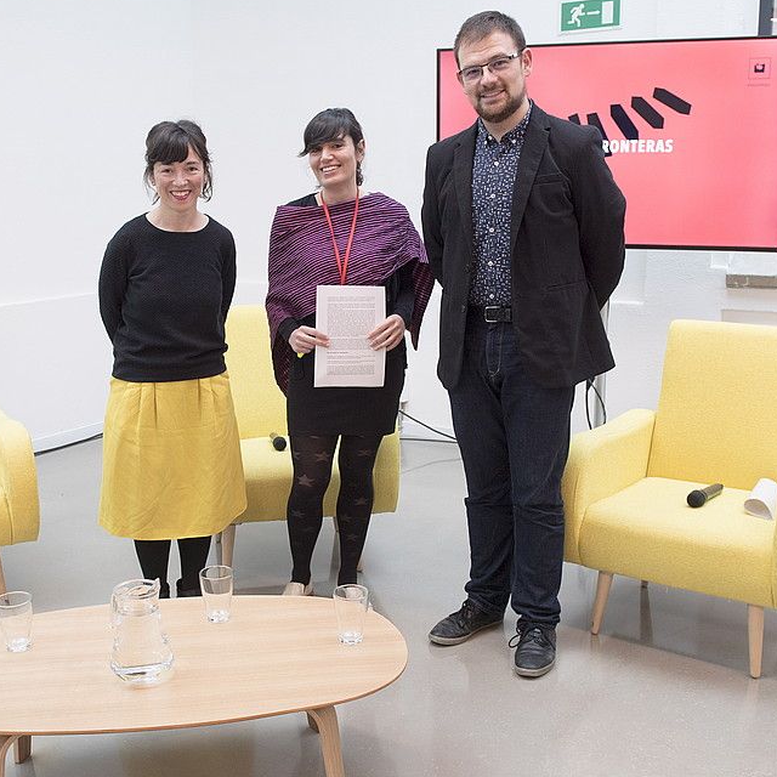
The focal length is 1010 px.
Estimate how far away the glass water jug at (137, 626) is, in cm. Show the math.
Opposite edges: (139, 579), (139, 685)
True size ≈ 22.1 cm
Apparent size = 685 − 579 = 106 px
Depth = focal length × true size ÷ apparent size = 1010 × 22.1 ÷ 106 = 210.6 cm
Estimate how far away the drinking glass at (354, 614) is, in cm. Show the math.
Opposite edges: (350, 584), (357, 644)
True size ≈ 13.7 cm
Apparent size = √((357 − 350)² + (644 − 584)²) = 60 px
Depth = focal length × true size ÷ apparent size = 1010 × 13.7 ÷ 60 = 230.6 cm
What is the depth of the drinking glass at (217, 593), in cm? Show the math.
Opposite edges: (217, 564), (217, 623)
True size ≈ 14.1 cm
Apparent size = 623 − 564 = 59 px
Depth = focal length × true size ÷ apparent size = 1010 × 14.1 ÷ 59 = 241.4 cm
